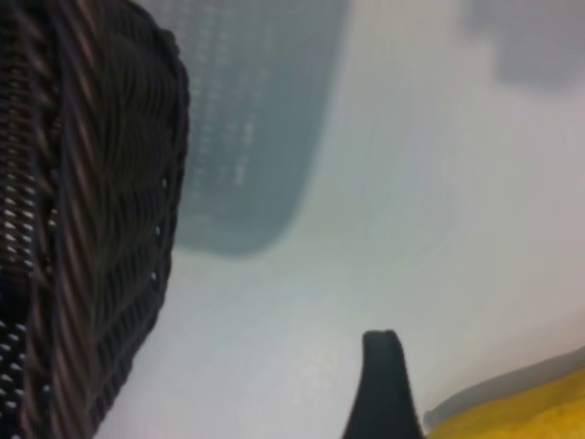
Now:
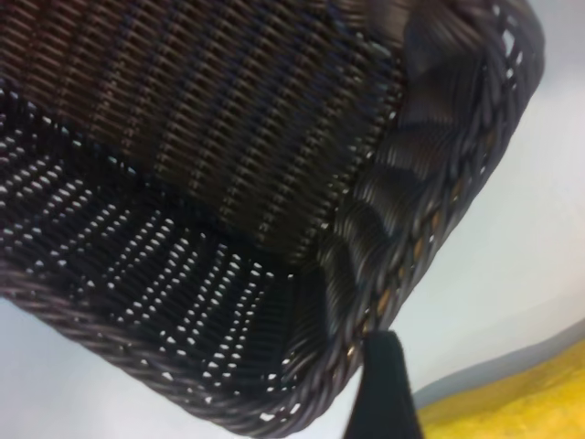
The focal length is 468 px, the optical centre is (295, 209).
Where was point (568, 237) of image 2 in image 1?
out of view
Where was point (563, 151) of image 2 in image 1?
out of view
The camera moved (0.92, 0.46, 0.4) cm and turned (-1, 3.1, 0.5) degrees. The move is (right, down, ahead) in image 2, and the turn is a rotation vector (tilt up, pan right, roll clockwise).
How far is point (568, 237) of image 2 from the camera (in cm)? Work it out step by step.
Same point in image 1: out of view, so can't triangulate
Depth ~ 23.1 cm
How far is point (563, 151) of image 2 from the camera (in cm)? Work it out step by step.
Same point in image 1: out of view, so can't triangulate
Depth ~ 22.9 cm
